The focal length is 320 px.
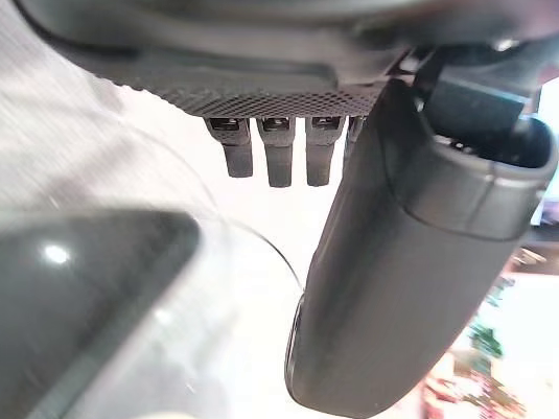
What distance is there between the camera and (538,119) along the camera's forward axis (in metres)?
0.053

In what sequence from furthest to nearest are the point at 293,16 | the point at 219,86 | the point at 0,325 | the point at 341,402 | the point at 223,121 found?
the point at 0,325
the point at 223,121
the point at 341,402
the point at 219,86
the point at 293,16

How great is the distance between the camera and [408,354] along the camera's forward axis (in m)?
0.070

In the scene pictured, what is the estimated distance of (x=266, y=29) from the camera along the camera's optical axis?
0.150 feet

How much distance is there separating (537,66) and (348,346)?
0.064m

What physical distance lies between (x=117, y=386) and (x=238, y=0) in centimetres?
26.2

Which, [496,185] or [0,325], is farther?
[0,325]

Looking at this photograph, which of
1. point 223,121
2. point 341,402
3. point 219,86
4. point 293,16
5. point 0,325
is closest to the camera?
point 293,16

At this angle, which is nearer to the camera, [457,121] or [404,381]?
[457,121]

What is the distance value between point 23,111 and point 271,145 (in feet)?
0.602

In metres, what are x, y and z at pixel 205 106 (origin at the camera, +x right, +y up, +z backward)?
(-0.022, 0.031, -0.095)

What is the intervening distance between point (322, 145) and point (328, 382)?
102mm

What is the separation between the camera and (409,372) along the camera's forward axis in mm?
75

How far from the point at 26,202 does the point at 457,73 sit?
0.774ft

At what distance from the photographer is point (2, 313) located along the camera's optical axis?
180 millimetres

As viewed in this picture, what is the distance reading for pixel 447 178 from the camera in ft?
0.149

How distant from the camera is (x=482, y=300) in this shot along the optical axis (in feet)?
0.194

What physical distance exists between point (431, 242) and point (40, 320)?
0.746ft

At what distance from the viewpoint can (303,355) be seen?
8.2cm

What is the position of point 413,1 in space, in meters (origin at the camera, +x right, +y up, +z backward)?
(0.017, 0.027, -0.040)

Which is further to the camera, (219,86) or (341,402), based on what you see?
(341,402)

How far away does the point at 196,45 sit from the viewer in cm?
5.0

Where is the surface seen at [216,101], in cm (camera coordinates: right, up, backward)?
(-1.8, 3.1, -9.1)
